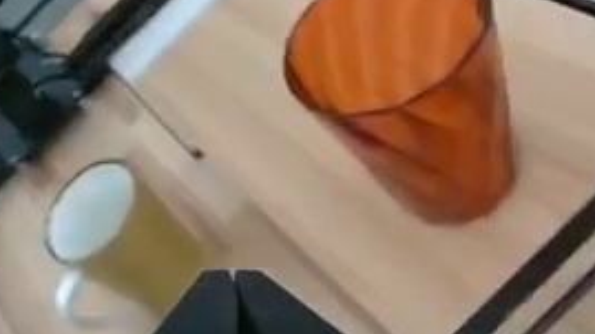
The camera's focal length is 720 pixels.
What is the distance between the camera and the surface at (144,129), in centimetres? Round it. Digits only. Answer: 76
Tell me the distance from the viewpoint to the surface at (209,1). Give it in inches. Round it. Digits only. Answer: 23
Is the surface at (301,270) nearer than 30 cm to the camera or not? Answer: No.
